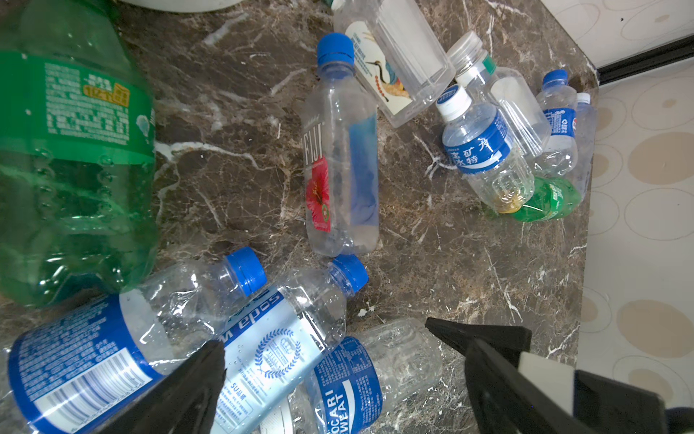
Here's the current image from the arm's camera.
Swiping the green bottle seen at (555, 199) away from the gripper: left or right, from the camera's view? right
Would a gripper starting at the left edge of the image have more or less risk of hitting the green bottle seen at (555, 199) than one at the right edge? less
